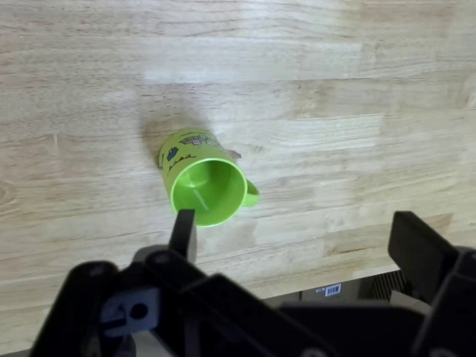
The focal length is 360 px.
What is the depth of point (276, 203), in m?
0.548
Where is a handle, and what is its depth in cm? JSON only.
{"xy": [251, 200], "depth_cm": 43.4}
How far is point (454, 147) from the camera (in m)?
0.608
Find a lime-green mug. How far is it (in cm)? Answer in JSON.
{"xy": [208, 186], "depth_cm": 47.2}
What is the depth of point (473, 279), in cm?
9.7
